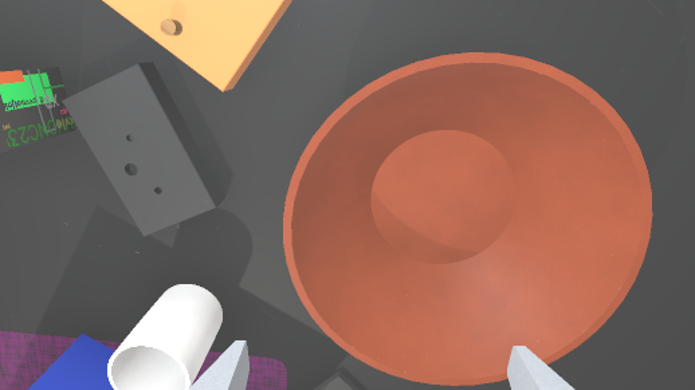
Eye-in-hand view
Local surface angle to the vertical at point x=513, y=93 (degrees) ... 34 degrees
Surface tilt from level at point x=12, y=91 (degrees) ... 90 degrees
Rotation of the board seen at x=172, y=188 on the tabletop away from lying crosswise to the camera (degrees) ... 67 degrees
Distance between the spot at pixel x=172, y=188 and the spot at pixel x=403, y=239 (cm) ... 13.6 centimetres
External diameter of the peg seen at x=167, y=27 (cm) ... 0.7 centimetres
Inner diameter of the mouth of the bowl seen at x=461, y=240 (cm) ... 15.8 centimetres
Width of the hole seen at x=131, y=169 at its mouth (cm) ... 0.7 centimetres
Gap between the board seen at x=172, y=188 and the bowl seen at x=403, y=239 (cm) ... 5.8 centimetres
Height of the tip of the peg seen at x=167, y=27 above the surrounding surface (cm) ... 0.8 centimetres
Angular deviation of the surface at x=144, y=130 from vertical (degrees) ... 90 degrees
